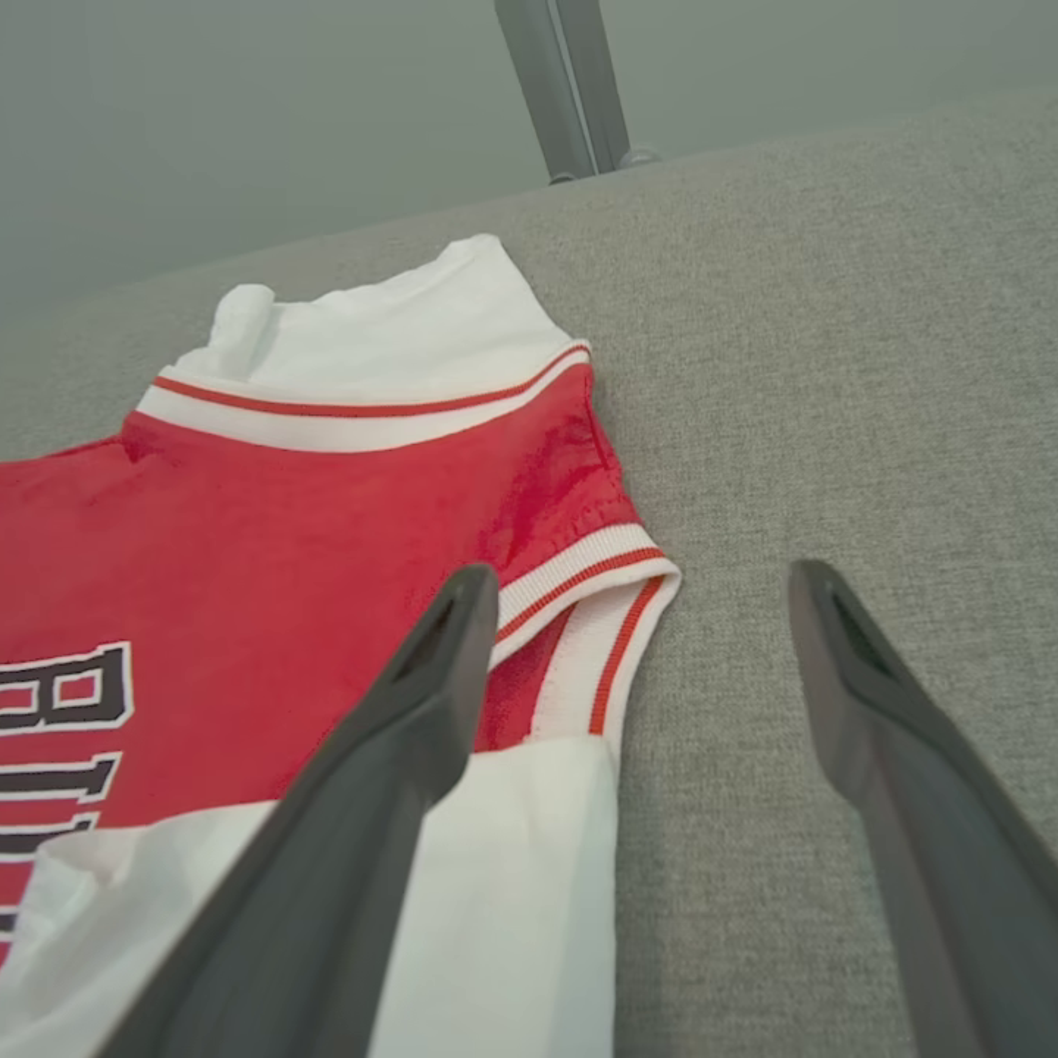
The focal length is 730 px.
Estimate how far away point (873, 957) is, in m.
0.127
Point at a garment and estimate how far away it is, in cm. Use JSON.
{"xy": [263, 516], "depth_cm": 21.2}
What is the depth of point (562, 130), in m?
0.594
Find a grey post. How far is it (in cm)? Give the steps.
Location: (565, 80)
Edge pixels: (522, 93), (614, 72)
Apparent size = sqrt((614 - 522)^2 + (93 - 72)^2) = 94 px
Physical size: about 7.4 cm
Depth = focal length * physical size / apparent size = 730 * 7.4 / 94 = 57.5 cm
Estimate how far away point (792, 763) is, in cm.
14.9
